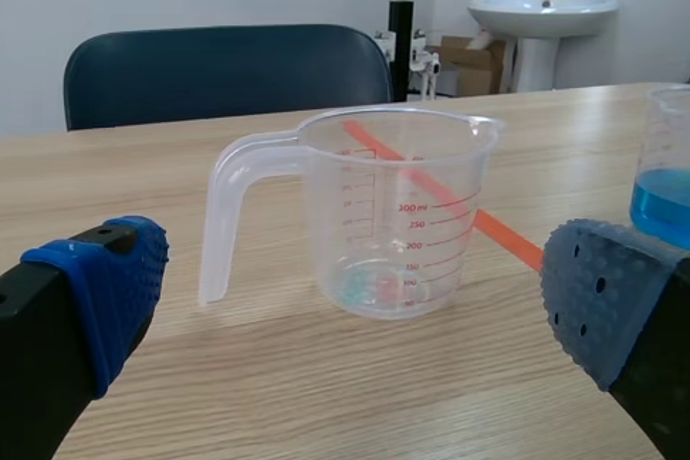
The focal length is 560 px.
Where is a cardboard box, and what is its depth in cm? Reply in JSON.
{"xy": [466, 56], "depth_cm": 254.4}
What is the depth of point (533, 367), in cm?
24.3
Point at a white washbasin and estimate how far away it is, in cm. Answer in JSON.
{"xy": [545, 7], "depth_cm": 224.8}
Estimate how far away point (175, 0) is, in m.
1.451
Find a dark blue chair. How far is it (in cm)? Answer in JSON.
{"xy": [227, 71], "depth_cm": 75.1}
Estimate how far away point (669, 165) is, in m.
0.315
